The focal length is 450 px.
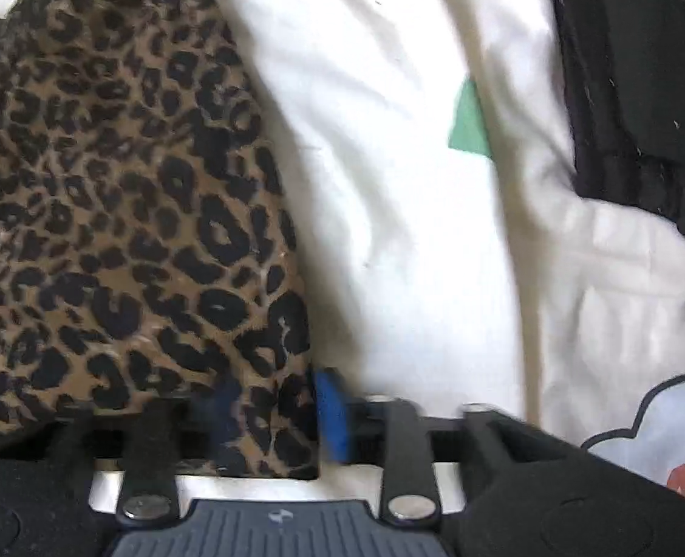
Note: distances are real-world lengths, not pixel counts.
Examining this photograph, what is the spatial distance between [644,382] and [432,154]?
131 mm

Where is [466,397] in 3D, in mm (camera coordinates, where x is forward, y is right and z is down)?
(163, 48, 45)

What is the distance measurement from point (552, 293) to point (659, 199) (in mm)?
65

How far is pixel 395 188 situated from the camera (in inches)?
7.43

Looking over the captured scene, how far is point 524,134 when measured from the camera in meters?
0.179

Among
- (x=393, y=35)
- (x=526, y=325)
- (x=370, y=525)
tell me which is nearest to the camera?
(x=370, y=525)

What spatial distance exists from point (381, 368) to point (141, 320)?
11.2 cm

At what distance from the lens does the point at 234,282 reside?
19.0 centimetres

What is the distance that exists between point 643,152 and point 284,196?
16.4 centimetres

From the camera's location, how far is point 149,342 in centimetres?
19.1

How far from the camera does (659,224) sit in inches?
6.30

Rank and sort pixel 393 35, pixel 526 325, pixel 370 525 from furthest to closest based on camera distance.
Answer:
pixel 393 35
pixel 526 325
pixel 370 525

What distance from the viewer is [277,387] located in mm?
160

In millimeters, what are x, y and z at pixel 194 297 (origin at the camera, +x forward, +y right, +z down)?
(194, -65, 9)

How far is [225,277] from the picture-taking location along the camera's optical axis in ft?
0.633

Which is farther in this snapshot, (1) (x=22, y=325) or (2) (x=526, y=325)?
(1) (x=22, y=325)

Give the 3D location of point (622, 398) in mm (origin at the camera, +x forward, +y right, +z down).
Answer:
(152, 113, 47)

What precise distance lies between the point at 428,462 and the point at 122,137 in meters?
0.236

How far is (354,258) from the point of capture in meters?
0.187

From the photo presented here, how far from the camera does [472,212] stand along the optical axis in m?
0.176

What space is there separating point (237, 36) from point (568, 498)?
0.882 feet

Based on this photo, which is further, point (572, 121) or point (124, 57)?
point (124, 57)

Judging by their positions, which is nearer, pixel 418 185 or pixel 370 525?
pixel 370 525
